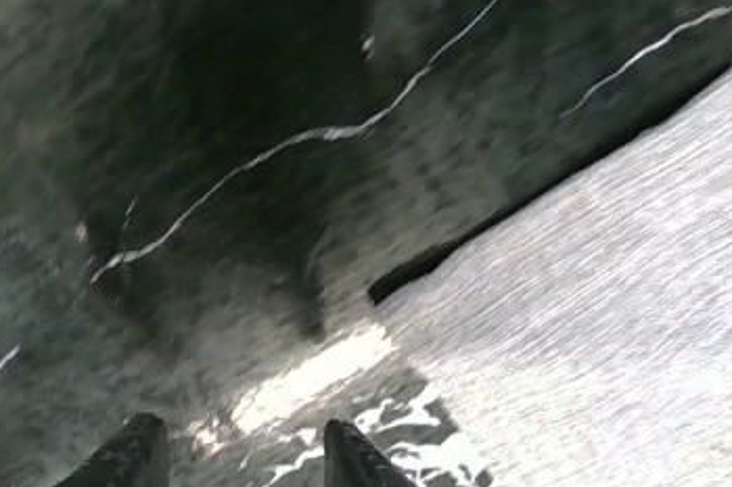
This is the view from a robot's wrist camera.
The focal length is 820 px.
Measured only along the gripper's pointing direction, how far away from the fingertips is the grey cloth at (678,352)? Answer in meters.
Approx. 0.024 meters.
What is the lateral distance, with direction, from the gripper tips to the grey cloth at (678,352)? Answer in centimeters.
Probably 8.8 centimeters to the right.
